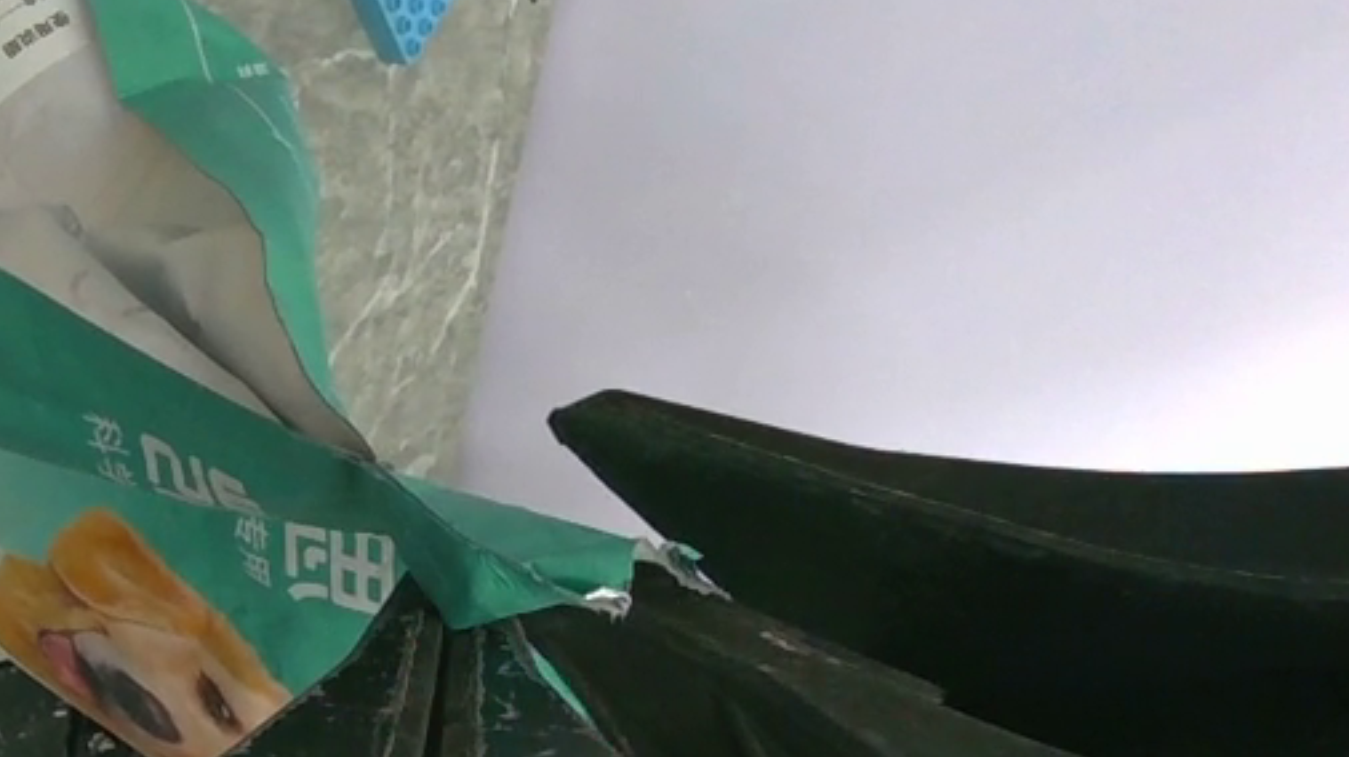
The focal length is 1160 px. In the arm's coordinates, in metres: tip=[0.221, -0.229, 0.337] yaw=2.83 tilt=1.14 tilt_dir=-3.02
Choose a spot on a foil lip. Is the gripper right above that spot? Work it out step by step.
Foil lip: at (550, 577)
Spot straight below the gripper: (456, 584)
Error right in the image ≈ -0.001 m
Error up in the image ≈ 0.006 m
Image right, in the arm's axes = (cos(yaw), sin(yaw)) = (cos(2.83), sin(2.83)) = (-0.952, 0.307)
Image up, in the arm's axes = (-sin(yaw), cos(yaw)) = (-0.307, -0.952)
Move = error right × image right + error up × image up = -0.001 × (-0.952, 0.307) + 0.006 × (-0.307, -0.952) = (-0.001, -0.006) m
New position = tip + move = (0.221, -0.229) + (-0.001, -0.006) = (0.220, -0.235) m
Distance to move = √((-0.001)² + (-0.006)²) = 0.006 m
Lined up (within 0.02 m)? 0.006 < 0.02, so yes
